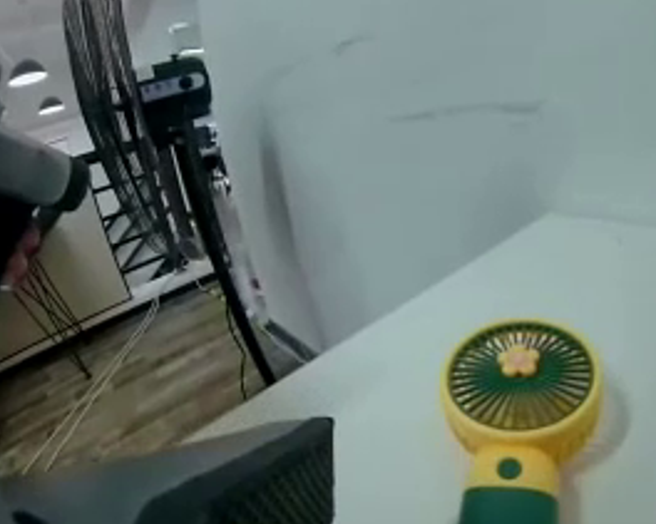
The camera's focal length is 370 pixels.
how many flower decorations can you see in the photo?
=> there's just one flower decoration.
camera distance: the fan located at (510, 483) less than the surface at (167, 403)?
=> yep
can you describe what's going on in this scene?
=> a small yellow and green handheld fan lies on a white surface next to a scuffed white wall. off to the left there's a big dark fan on a stand, a wood-look floor with cables across it, and someone's hand at the edge. part of a dark gripper shows at the bottom.
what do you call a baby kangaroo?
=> a joey
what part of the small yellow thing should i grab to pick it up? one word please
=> handle
